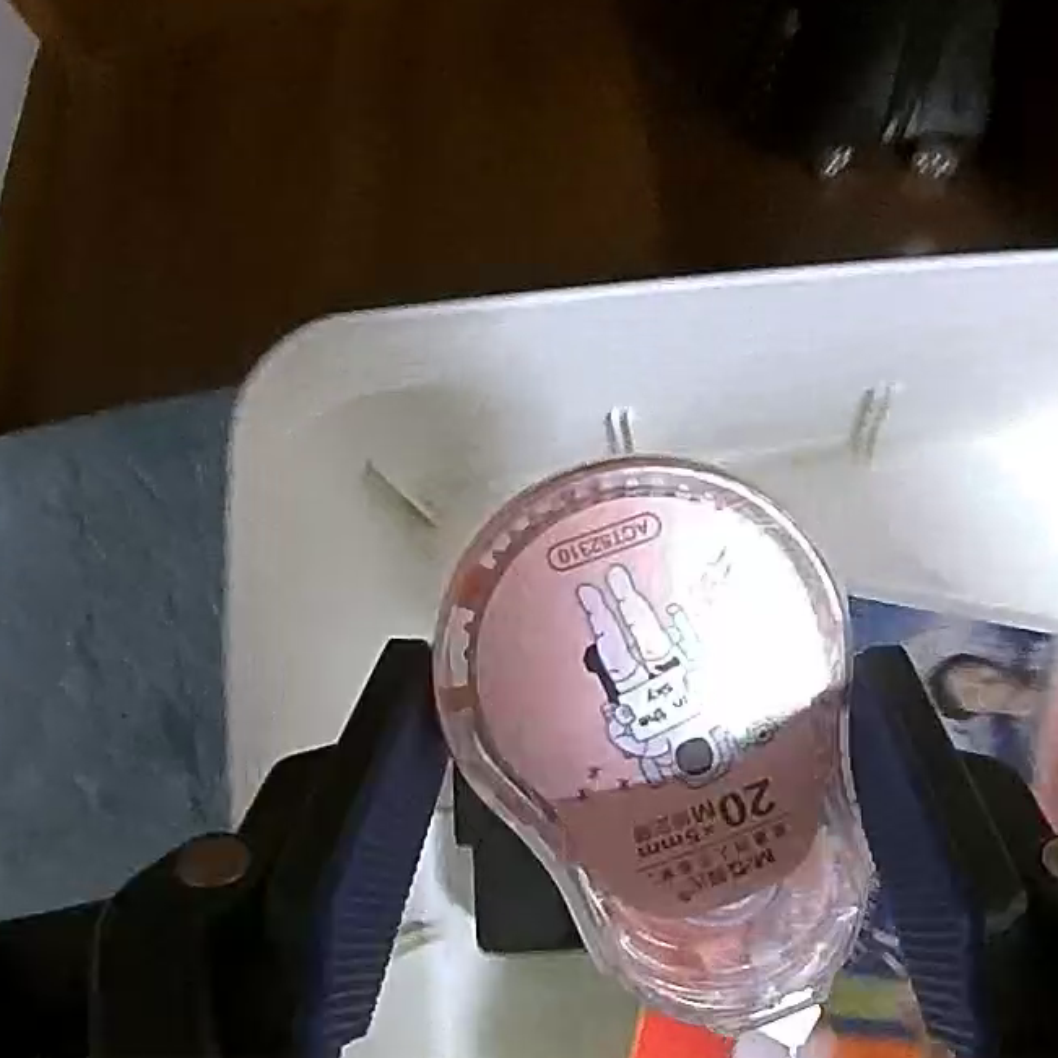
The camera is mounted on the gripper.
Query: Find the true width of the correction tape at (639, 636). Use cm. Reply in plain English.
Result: The correction tape at (639, 636) is roughly 4.0 cm across.
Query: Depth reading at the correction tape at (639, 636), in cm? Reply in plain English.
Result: The camera depth at the correction tape at (639, 636) is 9.7 cm.
